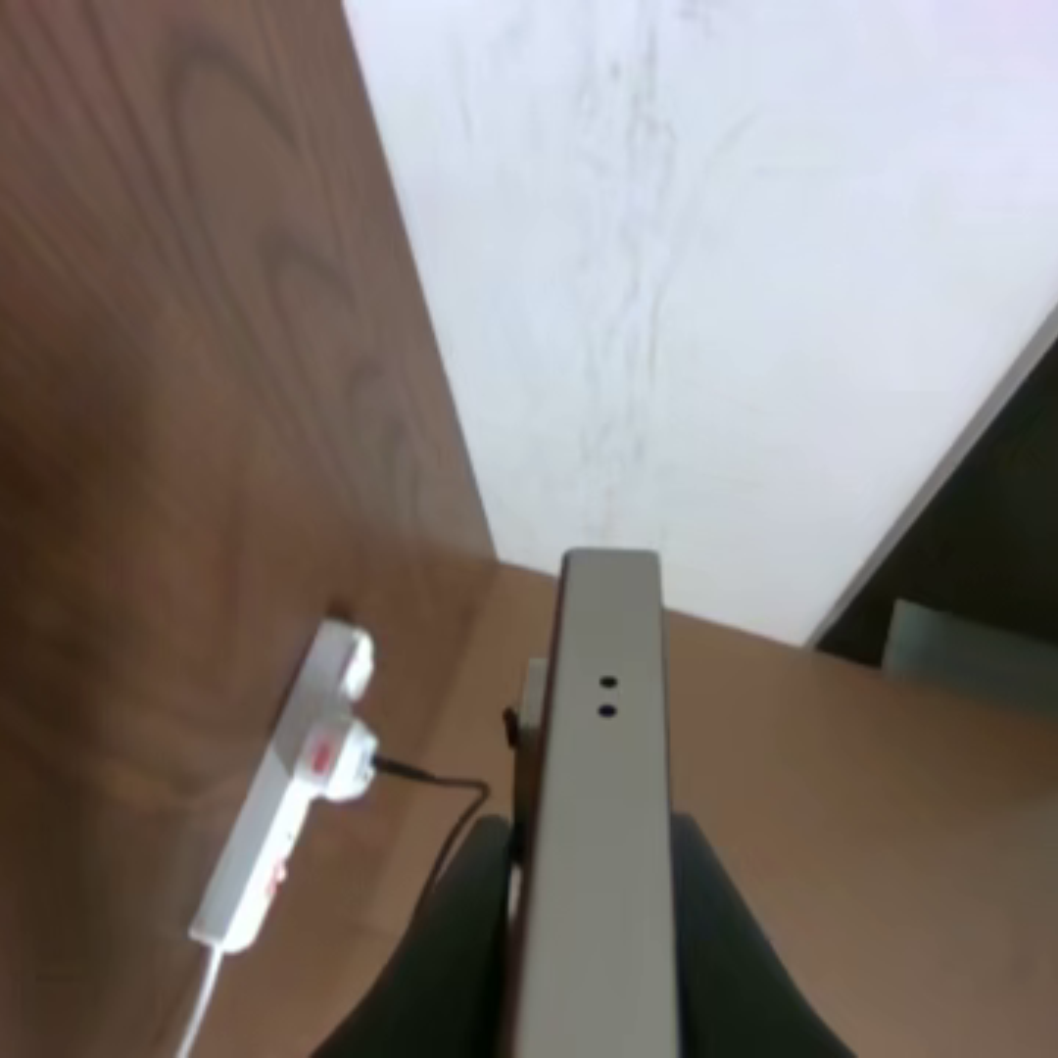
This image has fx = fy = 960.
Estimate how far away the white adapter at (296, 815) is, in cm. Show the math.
Actual size: about 20.6 cm
Endpoints: (239, 951), (369, 642)
Size in the image = sqrt((369 - 239)^2 + (951 - 642)^2) = 335 px
Depth = focal length * actual size / size in the image = 960 * 20.6 / 335 = 59.0 cm
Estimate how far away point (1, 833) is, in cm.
36.6
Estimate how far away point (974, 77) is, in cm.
37.8
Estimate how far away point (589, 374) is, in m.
0.679
